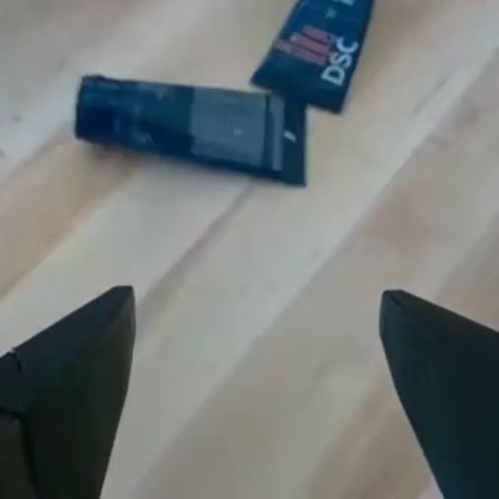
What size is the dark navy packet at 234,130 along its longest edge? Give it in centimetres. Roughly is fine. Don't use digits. Ten centimetres
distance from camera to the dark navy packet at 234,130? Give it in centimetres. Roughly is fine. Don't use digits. Twenty-two centimetres
